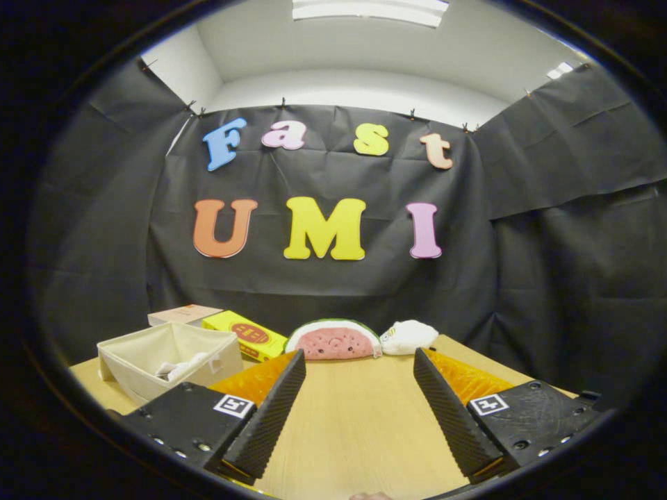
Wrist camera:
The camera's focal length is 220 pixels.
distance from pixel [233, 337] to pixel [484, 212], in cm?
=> about 121.8 centimetres
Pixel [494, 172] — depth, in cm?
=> about 91.7 centimetres
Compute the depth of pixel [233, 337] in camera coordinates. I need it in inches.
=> about 15.6 inches
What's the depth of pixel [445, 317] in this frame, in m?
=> about 0.911 metres
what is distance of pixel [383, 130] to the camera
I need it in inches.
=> about 42.4 inches
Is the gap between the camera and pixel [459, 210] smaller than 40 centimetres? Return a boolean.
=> false
